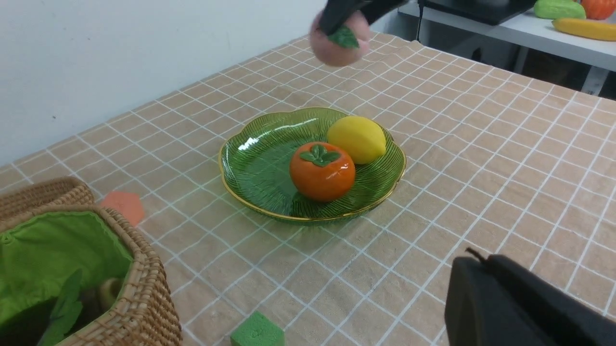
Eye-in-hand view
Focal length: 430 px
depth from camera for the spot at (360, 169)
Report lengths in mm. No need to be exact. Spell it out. six hundred one millimetres
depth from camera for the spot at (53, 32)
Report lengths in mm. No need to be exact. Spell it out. six hundred nine millimetres
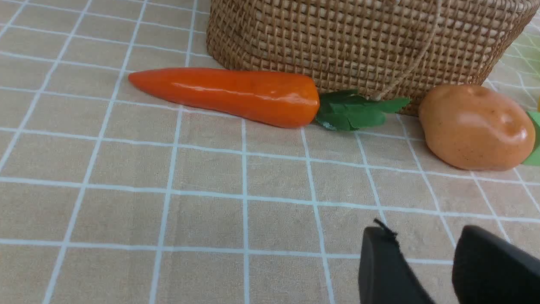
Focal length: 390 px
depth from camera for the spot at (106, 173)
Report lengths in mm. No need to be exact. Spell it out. two hundred fifty-one millimetres
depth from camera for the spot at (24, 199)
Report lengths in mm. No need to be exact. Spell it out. two hundred twenty-three millimetres
